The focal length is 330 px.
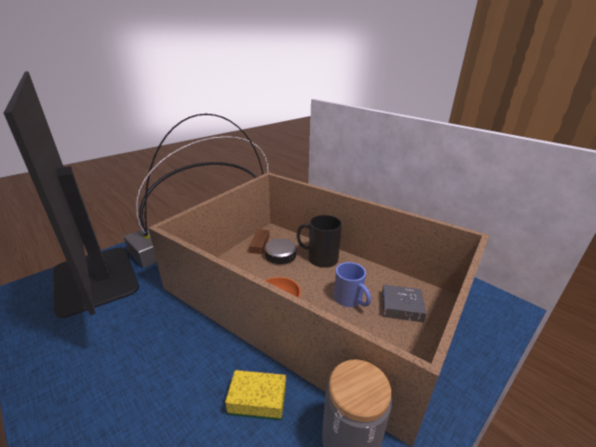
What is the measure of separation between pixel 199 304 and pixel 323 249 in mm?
320

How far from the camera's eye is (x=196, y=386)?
1.854ft

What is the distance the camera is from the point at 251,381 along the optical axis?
53.5cm

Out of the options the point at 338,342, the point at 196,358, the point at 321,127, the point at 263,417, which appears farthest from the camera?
the point at 321,127

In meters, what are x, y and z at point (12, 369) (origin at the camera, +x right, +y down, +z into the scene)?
(-0.517, 0.264, 0.589)

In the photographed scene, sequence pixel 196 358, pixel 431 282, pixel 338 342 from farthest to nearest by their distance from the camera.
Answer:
pixel 431 282 → pixel 196 358 → pixel 338 342

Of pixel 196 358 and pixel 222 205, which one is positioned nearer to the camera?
pixel 196 358

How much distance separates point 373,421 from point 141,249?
67.6 centimetres

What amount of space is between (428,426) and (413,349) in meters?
0.142

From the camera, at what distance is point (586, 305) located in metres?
2.031

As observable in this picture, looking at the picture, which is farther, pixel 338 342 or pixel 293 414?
pixel 293 414

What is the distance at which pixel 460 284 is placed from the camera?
754 mm

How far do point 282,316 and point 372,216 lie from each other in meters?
0.388

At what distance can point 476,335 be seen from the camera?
0.667 metres

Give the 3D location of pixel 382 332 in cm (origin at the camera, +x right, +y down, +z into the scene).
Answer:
(17.3, 22.4, 66.7)

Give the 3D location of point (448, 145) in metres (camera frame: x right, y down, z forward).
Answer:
(0.434, -0.224, 0.939)

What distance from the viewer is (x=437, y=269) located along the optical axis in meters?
0.772

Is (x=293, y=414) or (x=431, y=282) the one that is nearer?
(x=293, y=414)

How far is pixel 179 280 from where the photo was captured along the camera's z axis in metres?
0.712

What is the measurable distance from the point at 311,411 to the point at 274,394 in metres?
0.070

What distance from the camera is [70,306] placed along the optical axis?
2.331 ft

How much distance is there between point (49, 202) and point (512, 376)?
4.239ft

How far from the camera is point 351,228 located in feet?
2.851
